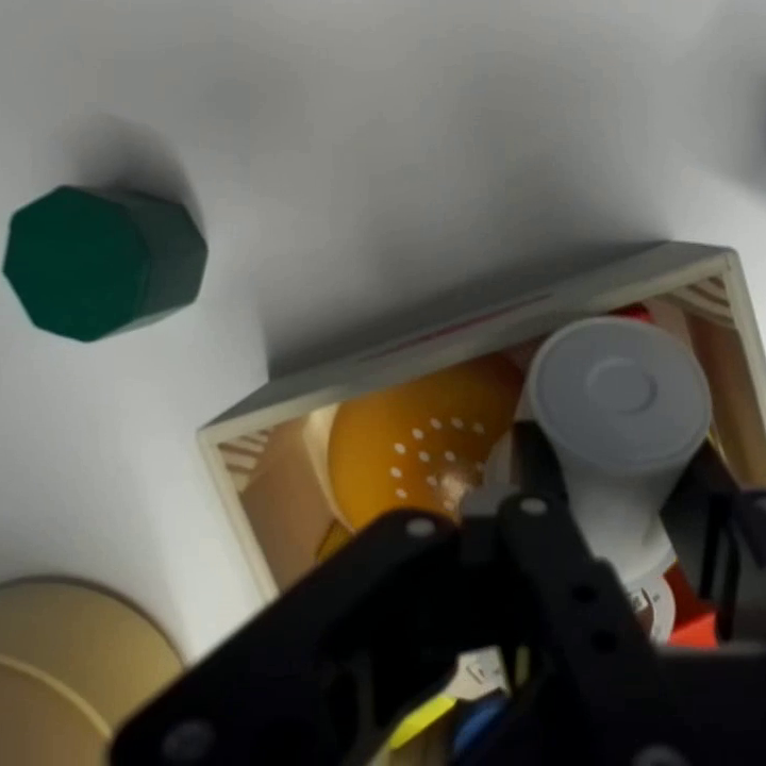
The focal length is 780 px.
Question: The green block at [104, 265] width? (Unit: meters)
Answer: about 0.037 m

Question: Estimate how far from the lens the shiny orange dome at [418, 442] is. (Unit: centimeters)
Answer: about 21.9 cm

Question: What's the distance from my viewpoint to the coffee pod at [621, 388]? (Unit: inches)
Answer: about 6.1 in

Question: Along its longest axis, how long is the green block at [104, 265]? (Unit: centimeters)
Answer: about 5.3 cm

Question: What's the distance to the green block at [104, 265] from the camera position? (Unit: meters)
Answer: about 0.189 m

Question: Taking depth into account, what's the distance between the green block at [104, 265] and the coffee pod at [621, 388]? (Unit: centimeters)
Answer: about 12.6 cm

